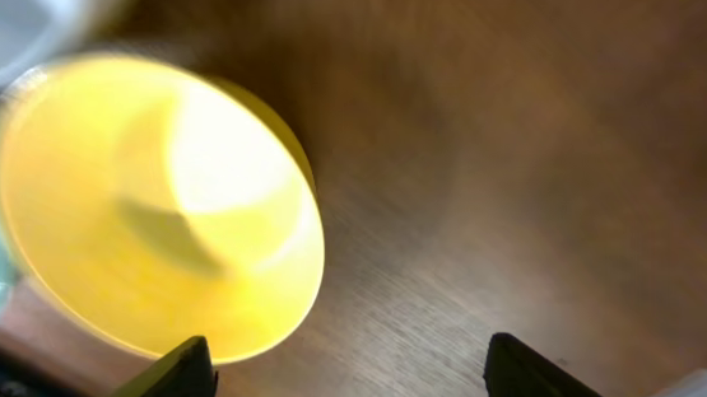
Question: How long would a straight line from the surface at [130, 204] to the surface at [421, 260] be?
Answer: 13.7 cm

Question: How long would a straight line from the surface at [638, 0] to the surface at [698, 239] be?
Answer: 10.4 cm

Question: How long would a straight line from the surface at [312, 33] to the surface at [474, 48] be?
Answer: 6.1 cm

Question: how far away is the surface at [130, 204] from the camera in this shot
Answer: 19.0 cm

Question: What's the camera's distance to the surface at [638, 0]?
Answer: 14.3 cm

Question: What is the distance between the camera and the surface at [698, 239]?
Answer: 17.5 cm

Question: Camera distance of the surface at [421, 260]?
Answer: 19.2 cm

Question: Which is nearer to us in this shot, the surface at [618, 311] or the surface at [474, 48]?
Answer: The surface at [474, 48]

